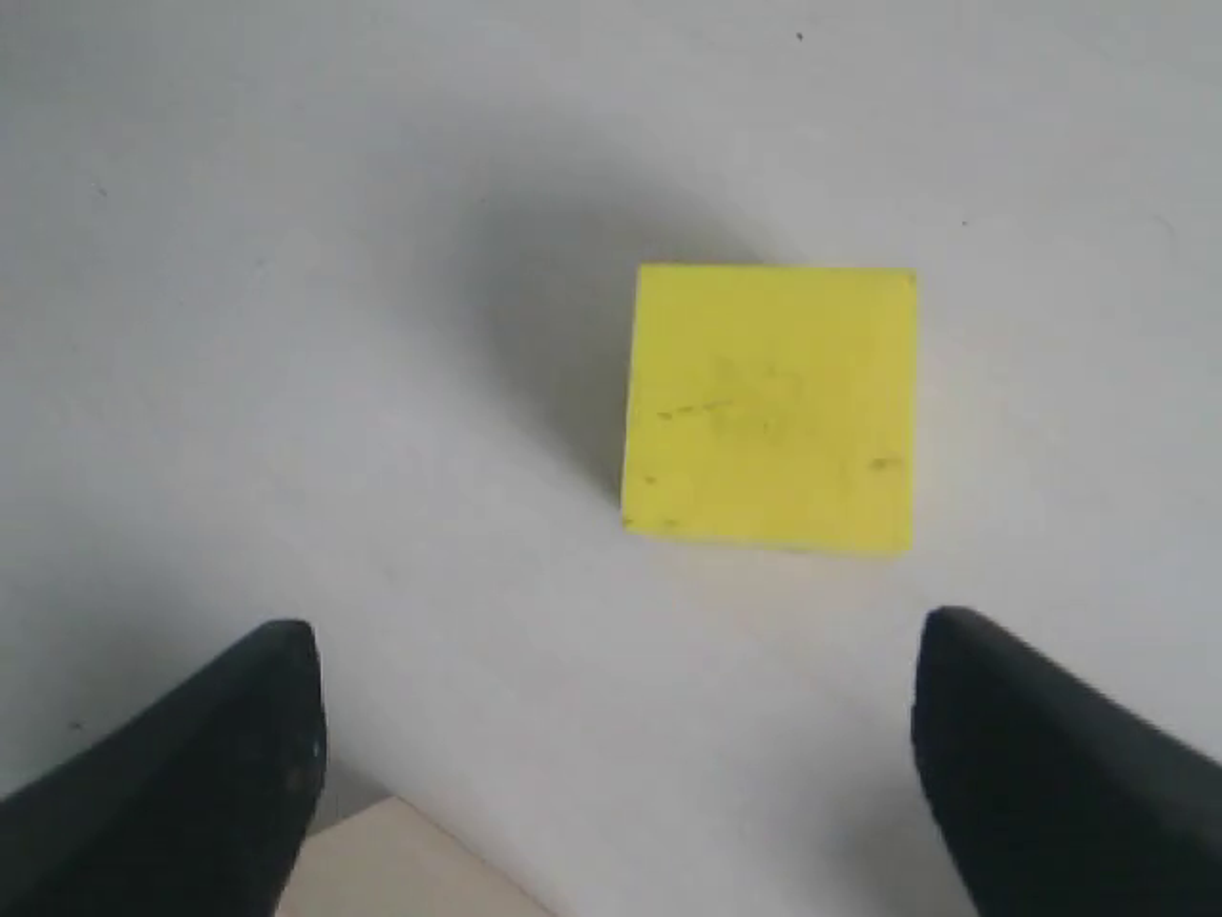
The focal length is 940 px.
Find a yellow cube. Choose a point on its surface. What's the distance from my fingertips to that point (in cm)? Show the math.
Where the fingertips would meet: pixel (620, 685), depth ≈ 12.0 cm
Yellow cube: pixel (770, 400), depth ≈ 20.1 cm
Forward = object depth - fingertip depth = 20.1 - 12.0 = 8.1 cm
Right of the fingertips ≈ 3.3 cm
Down from the fingertips ≈ -3.8 cm
Straight-line distance = √(forward² + right² + down²) = √(8.1² + 3.3² + (-3.8)²) = 9.5 cm
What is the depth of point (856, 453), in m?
0.196
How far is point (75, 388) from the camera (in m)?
0.302
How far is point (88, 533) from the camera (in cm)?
29.4
